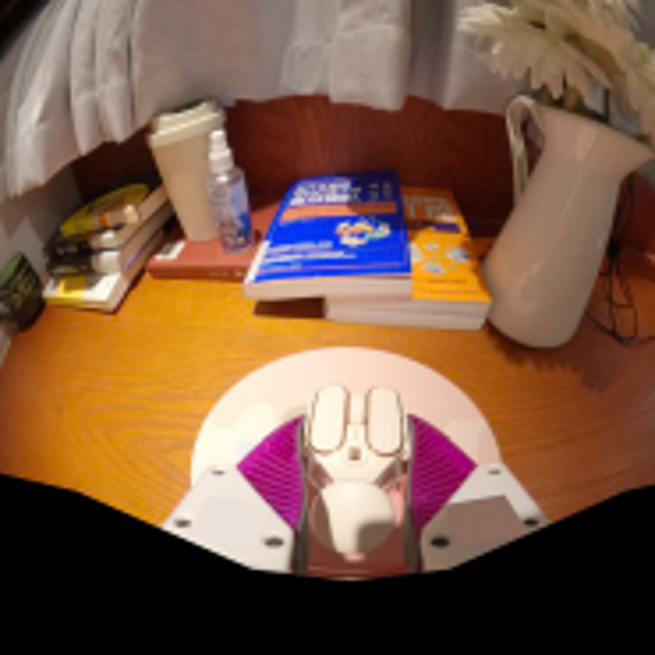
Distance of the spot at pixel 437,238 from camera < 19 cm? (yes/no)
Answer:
no
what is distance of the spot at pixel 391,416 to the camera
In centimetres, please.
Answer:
approx. 13.2 cm
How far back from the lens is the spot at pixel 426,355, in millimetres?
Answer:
approx. 261 mm
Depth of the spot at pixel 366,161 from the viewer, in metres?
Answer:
approx. 0.362 m
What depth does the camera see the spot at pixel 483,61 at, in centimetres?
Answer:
approx. 16.6 cm
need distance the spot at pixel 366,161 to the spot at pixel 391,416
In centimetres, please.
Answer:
approx. 34.5 cm
